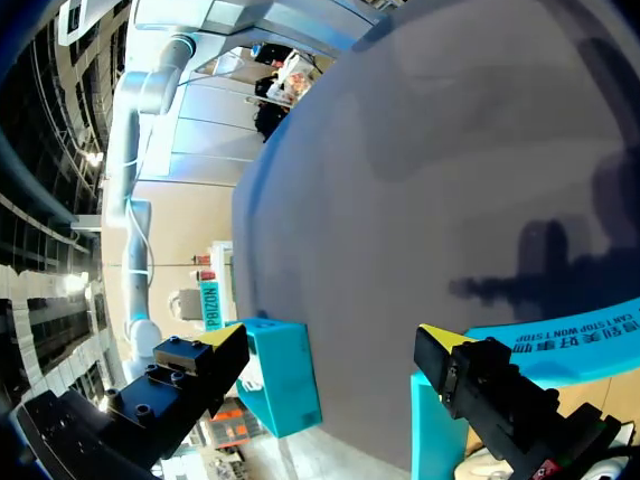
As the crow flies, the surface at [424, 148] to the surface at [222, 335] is 35 centimeters.
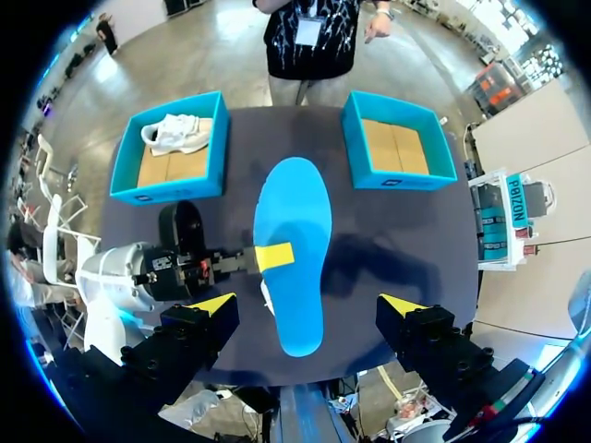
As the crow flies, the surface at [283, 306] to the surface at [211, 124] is 58 centimeters.
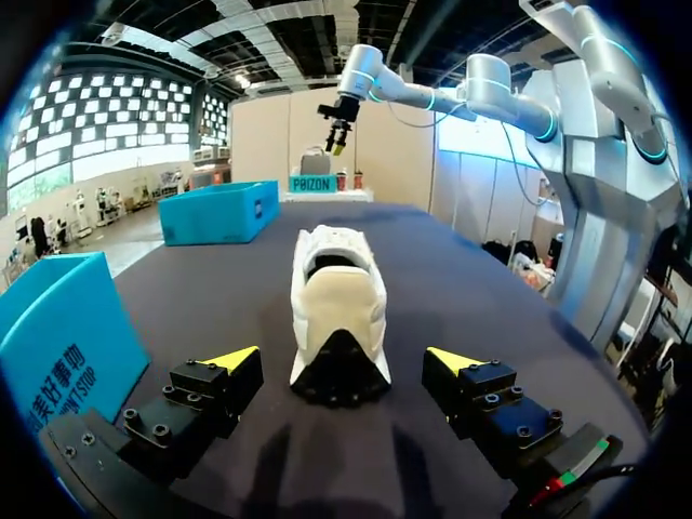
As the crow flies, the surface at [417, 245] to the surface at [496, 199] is 237 centimeters.
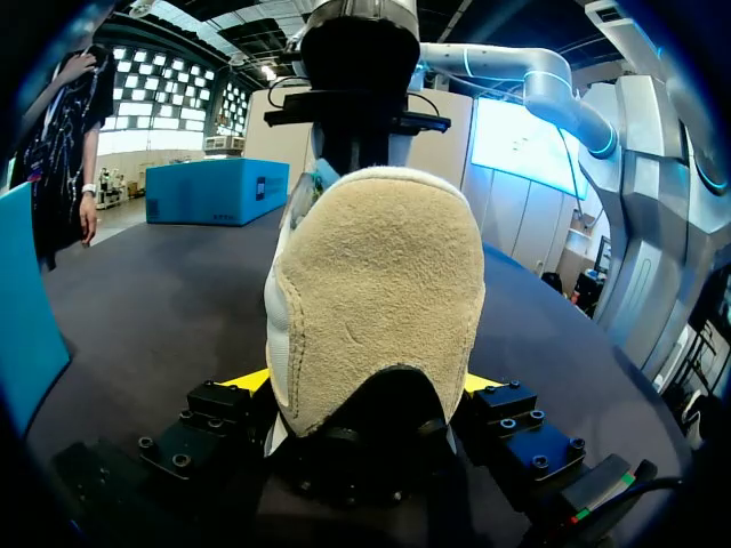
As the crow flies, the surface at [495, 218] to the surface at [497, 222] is 5 centimeters.
